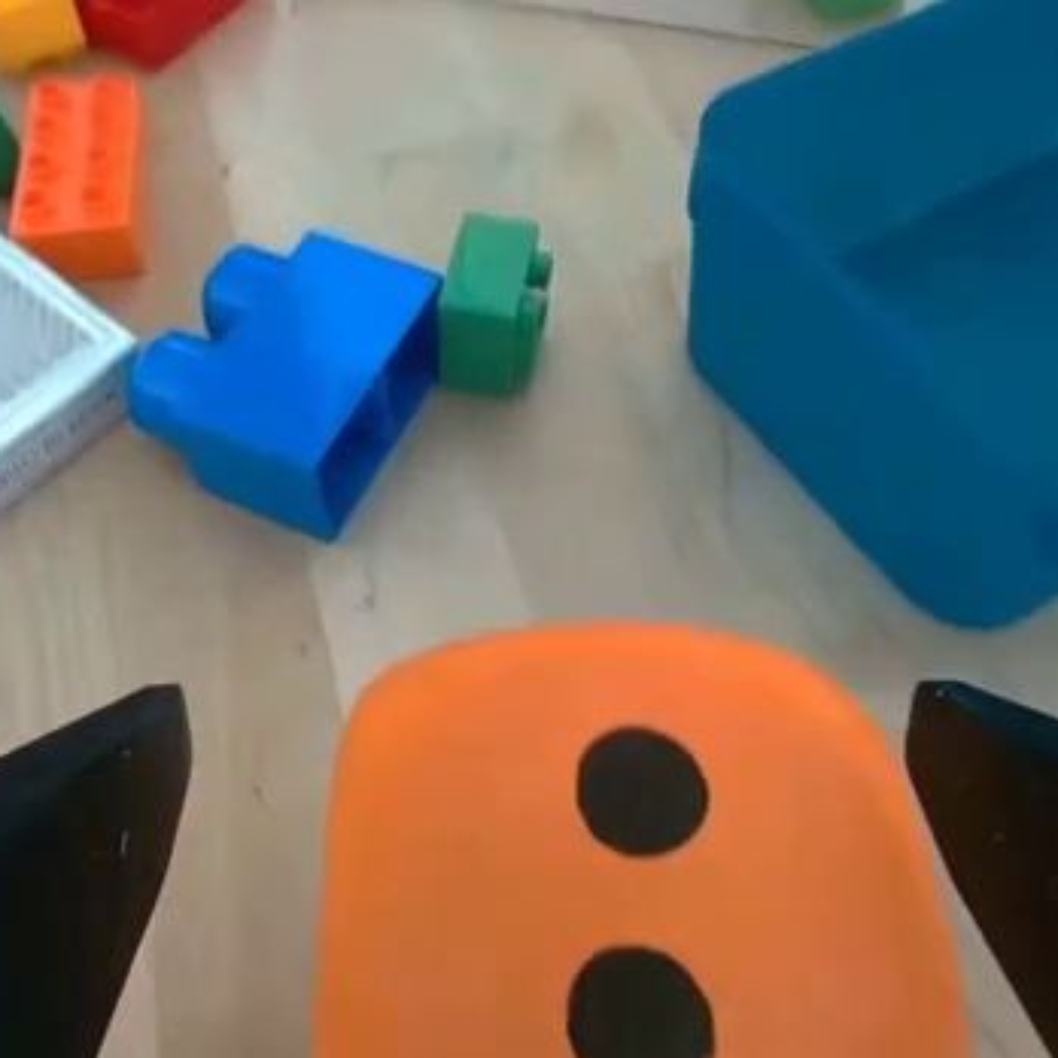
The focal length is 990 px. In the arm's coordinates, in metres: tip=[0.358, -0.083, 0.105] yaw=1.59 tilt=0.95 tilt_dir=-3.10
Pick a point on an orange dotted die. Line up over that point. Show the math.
Orange dotted die: pixel (630, 867)
Going straight down, the gripper lands at: (540, 787)
Offset right in the image ≈ 0.011 m
Offset up in the image ≈ -0.010 m
Image right, in the arm's axes = (cos(yaw), sin(yaw)) = (cos(1.59), sin(1.59)) = (-0.019, 1.000)
Image up, in the arm's axes = (-sin(yaw), cos(yaw)) = (-1.000, -0.019)
Move = offset right × image right + offset up × image up = 0.011 × (-0.019, 1.000) + (-0.010) × (-1.000, -0.019) = (0.010, 0.011) m
Goal = tip + move = (0.358, -0.083) + (0.010, 0.011) = (0.368, -0.072) m
Length of the move = √(0.010² + 0.011²) = 0.015 m
Already lined up (within 0.02 m)? 0.015 < 0.02, so yes
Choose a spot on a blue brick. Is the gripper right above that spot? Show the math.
Blue brick: pixel (284, 372)
Going straight down, the gripper lands at: (540, 787)
Offset right in the image ≈ -0.051 m
Offset up in the image ≈ 0.112 m
Image right, in the arm's axes = (cos(yaw), sin(yaw)) = (cos(1.59), sin(1.59)) = (-0.019, 1.000)
Image up, in the arm's axes = (-sin(yaw), cos(yaw)) = (-1.000, -0.019)
Move = offset right × image right + offset up × image up = -0.051 × (-0.019, 1.000) + 0.112 × (-1.000, -0.019) = (-0.111, -0.053) m
Goal = tip + move = (0.358, -0.083) + (-0.111, -0.053) = (0.247, -0.136) m
Length of the move = √((-0.111)² + (-0.053)²) = 0.123 m
Lined up (within 0.02 m)? 0.123 ≥ 0.02, so no
